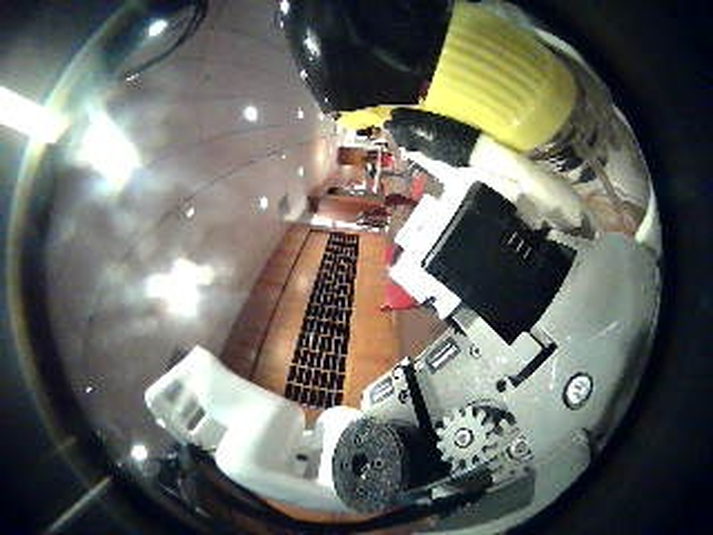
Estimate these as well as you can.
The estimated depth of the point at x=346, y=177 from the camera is 5.9 meters.
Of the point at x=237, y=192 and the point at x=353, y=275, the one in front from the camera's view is the point at x=237, y=192.
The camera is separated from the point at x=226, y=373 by 0.2 meters.
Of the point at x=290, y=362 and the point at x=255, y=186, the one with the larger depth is the point at x=255, y=186.
